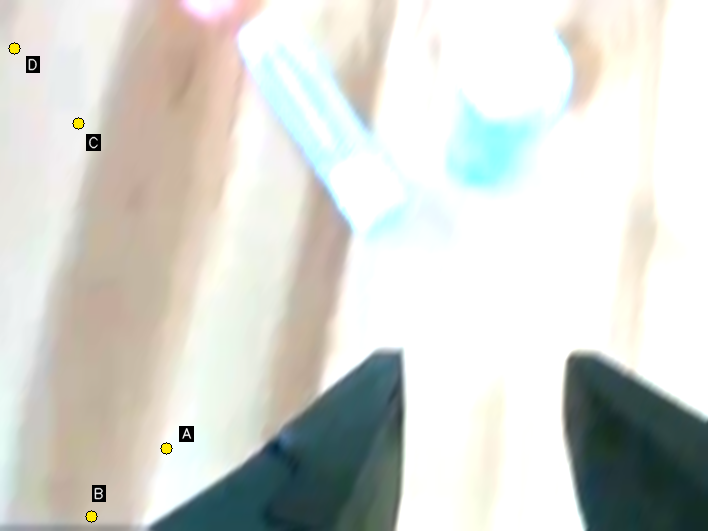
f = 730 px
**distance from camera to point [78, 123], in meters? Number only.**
0.245

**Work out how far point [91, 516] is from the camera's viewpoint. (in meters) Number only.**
0.223

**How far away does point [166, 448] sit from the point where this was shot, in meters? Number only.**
0.226

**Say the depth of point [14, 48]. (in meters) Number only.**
0.250

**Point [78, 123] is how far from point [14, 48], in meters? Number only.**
0.034

